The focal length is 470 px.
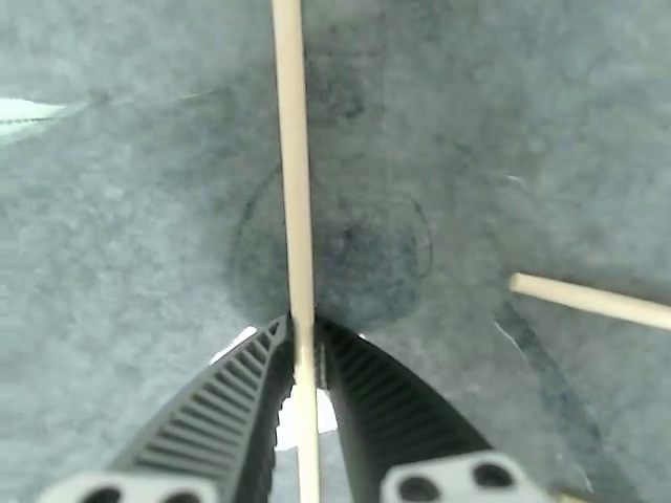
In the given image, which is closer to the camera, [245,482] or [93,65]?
[245,482]

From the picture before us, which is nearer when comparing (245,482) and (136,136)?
(245,482)

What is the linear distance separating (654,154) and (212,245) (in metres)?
0.105

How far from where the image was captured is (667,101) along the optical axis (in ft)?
0.337

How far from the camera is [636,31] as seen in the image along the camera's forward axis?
0.322ft

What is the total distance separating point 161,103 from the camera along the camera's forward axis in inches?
4.15

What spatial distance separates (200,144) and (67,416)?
8.9 centimetres

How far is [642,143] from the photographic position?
106 mm

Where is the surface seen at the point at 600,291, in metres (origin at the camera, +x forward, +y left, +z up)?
(0.118, -0.066, -0.010)

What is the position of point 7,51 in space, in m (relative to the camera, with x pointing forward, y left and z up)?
(0.103, 0.071, 0.044)

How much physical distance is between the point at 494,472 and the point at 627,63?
87 millimetres

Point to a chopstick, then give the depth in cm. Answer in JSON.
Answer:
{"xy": [299, 210], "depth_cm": 11.2}

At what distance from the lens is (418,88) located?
0.338ft

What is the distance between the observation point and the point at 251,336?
4.41 inches

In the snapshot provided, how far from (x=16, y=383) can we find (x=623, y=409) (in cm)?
16.8

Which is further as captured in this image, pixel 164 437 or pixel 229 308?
pixel 229 308

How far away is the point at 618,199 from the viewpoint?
11.0 cm

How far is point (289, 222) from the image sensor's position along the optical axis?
0.114 metres
